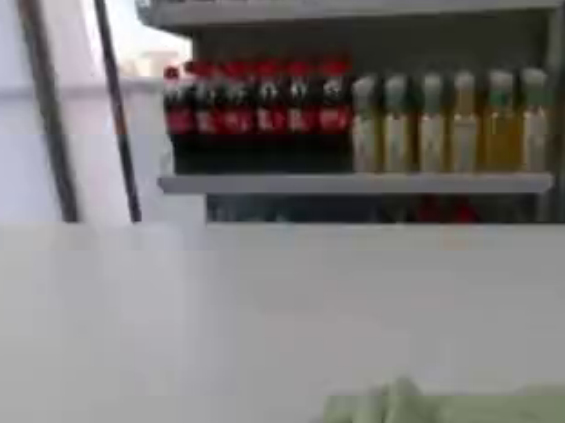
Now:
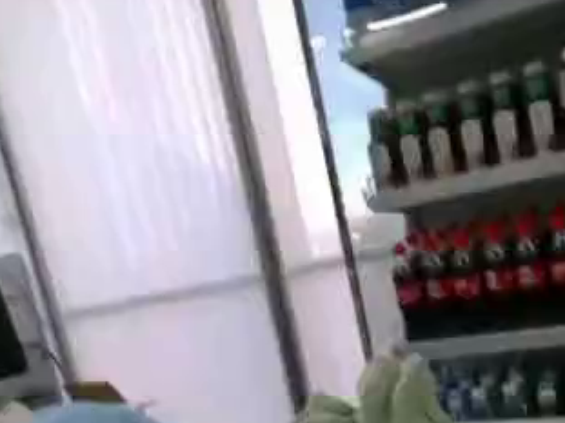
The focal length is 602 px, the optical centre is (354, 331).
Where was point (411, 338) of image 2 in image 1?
[179, 171]
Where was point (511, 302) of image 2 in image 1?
[278, 144]
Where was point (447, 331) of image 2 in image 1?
[215, 167]
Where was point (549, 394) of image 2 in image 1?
hidden
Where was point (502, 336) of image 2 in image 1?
[266, 177]
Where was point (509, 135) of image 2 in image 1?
out of view
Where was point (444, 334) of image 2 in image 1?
[211, 170]
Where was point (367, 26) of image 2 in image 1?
out of view
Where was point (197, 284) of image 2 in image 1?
out of view
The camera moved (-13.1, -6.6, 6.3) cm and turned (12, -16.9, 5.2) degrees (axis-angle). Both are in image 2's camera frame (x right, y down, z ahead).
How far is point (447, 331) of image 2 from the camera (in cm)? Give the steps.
Same point in image 1: (215, 167)
Lens distortion: small
Corrected for the turn = (215, 167) rotated by (-12, 16.9, -5.2) degrees = (389, 305)
Parallax in x = 389 - 447 = -58 px
Pixels from centre = 389 - 354 = 35 px
Depth = (focal length · move right - pixels from centre · move ahead) / parallax = (602 · (-13.1) - 35 · 6.3) / (-58) = (-7886.2 - 220.5) / (-58) = -8106.7 / (-58) = 139.8 cm
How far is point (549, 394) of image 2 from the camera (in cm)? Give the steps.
Same point in image 1: hidden, so can't triangulate
Estimated depth ≈ 132.8 cm
